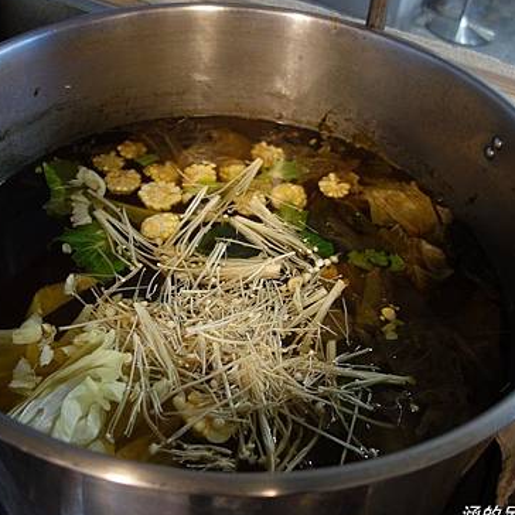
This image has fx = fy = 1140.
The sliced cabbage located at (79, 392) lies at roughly 86 centimetres from the camera.
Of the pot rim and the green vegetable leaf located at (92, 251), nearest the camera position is the pot rim.
